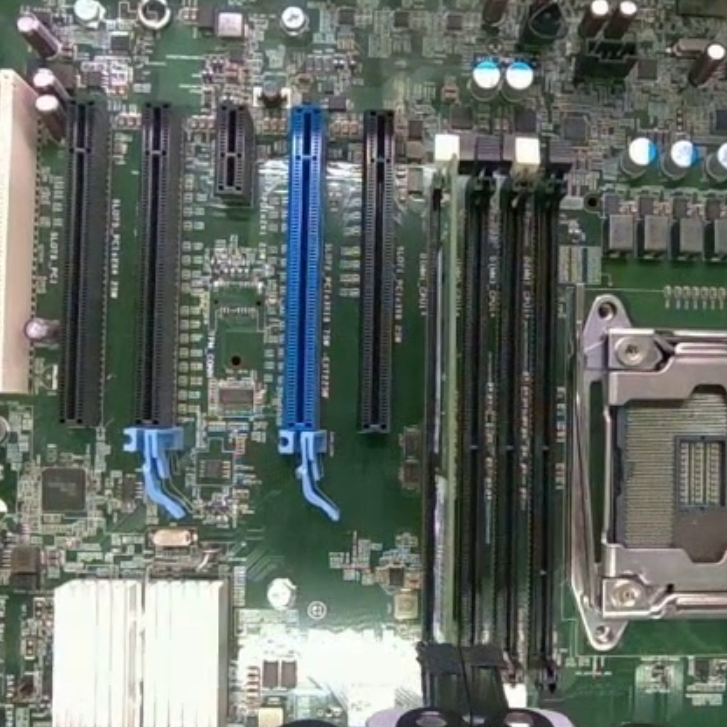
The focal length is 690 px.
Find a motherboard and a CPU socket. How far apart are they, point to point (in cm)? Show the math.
Motherboard: pixel (336, 327), depth ≈ 19.8 cm
CPU socket: pixel (705, 511), depth ≈ 20.0 cm
Gap across the image ≈ 11.9 cm
Depth gap = 20.0 − 19.8 = 0.2 cm
Distance = √(gap across the image² + depth gap²) = √(11.9² + 0.2²) = 11.9 cm
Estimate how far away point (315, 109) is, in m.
0.19
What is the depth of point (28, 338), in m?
0.19
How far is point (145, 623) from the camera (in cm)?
18.6
